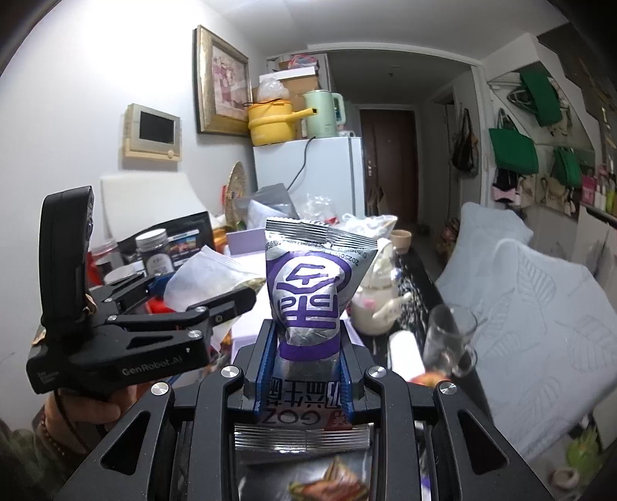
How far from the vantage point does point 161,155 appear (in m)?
0.545

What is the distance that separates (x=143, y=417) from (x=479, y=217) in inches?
40.68

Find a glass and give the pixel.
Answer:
(448, 339)

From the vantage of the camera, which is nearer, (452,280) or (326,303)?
(326,303)

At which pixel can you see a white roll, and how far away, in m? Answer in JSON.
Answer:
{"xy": [405, 350], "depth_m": 0.381}

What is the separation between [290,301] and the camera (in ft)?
0.324

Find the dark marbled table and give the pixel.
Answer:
(413, 292)

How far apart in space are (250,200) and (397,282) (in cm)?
49.4

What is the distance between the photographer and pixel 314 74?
96.9 cm

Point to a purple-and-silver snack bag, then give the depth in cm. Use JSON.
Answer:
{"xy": [312, 292], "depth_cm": 9.8}

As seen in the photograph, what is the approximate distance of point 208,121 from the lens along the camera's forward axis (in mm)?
710

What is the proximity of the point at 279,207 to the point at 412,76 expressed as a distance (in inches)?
93.63

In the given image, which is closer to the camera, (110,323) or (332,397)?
(332,397)

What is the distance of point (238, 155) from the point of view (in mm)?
1061

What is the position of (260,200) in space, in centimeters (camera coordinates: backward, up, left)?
(-68.2, 18.7, 12.9)

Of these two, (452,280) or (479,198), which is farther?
(479,198)

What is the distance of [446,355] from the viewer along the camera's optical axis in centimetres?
31.0

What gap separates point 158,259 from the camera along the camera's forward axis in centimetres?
34.7

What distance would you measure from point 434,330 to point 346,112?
3676 millimetres

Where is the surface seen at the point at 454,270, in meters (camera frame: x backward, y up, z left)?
(-0.828, -0.031, -0.614)

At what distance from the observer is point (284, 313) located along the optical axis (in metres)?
0.097

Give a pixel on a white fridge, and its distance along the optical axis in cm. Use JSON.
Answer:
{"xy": [328, 177], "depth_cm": 103.6}
